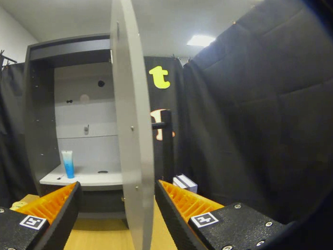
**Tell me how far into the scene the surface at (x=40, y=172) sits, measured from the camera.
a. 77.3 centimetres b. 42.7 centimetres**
b

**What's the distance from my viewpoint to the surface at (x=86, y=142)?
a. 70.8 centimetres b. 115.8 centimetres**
a

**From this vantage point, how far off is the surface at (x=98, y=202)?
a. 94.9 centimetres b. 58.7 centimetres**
b

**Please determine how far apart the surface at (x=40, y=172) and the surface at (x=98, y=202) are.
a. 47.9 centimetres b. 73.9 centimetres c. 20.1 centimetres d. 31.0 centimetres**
d

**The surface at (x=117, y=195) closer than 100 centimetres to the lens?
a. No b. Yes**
b

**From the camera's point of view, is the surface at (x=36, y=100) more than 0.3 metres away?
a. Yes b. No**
a

